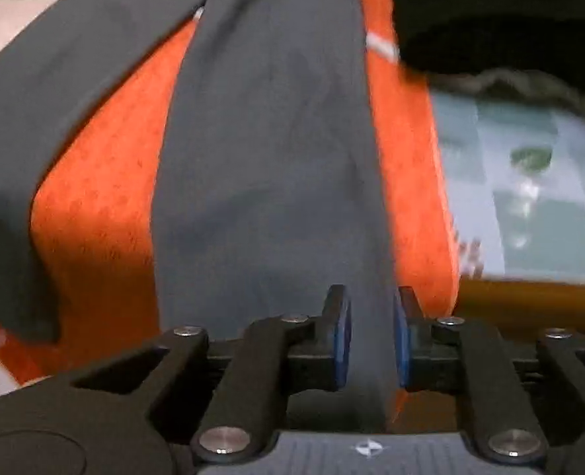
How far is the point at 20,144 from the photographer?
1.425 ft

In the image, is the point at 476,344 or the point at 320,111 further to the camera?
the point at 320,111

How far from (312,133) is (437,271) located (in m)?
0.174

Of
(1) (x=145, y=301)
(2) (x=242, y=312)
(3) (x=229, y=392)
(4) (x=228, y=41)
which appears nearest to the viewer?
(3) (x=229, y=392)

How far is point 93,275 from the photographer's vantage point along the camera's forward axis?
41.7cm

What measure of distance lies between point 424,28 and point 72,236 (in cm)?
40.7

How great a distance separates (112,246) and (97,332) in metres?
0.131

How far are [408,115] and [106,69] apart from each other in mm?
342

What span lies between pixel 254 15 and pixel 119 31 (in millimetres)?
178

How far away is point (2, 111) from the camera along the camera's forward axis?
46.3cm

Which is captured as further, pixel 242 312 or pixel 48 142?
pixel 48 142

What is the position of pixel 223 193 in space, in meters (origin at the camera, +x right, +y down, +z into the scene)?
(-0.057, -0.034, 0.399)

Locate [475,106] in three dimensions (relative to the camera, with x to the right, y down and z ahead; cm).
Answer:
(20.4, -14.7, 51.7)

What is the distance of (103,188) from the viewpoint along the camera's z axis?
41.3 cm

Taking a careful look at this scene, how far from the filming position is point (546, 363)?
0.256 ft

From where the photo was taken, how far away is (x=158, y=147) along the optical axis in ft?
1.471

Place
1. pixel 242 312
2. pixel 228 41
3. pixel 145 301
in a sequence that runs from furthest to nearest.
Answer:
pixel 228 41 → pixel 145 301 → pixel 242 312

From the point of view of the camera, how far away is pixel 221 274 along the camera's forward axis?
367 millimetres

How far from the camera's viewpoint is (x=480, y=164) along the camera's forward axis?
1.507 feet

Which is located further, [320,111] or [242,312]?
[320,111]

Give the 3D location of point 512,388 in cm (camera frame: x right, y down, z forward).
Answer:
(3.3, 2.4, 7.0)

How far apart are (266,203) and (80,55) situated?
33.5 centimetres

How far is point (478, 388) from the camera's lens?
70 mm
